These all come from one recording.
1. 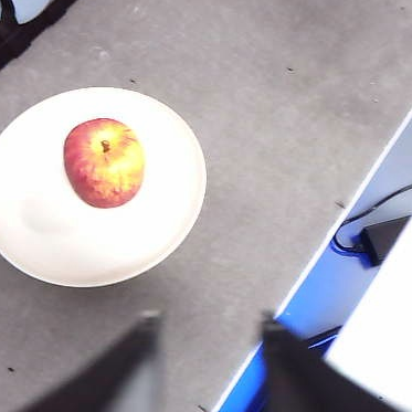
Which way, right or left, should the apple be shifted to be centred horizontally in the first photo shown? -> Right.
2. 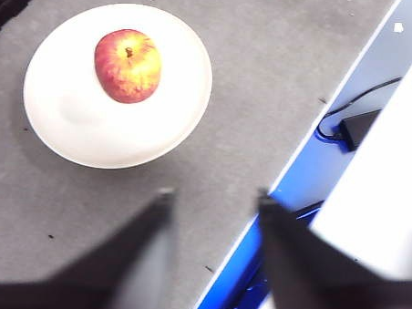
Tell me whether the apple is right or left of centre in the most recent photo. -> Left.
